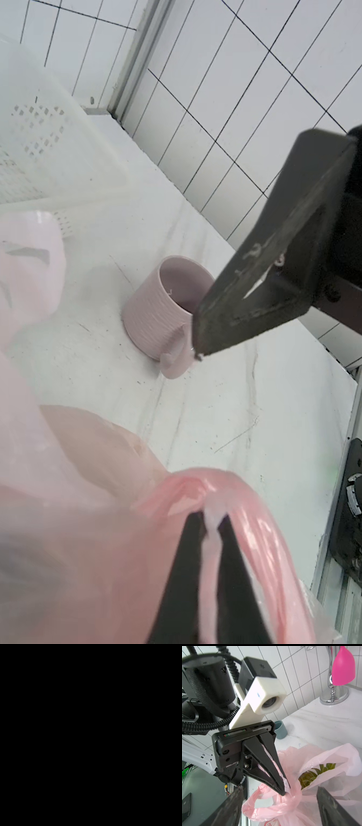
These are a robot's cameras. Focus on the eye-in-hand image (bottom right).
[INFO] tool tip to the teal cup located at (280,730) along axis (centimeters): 41.8
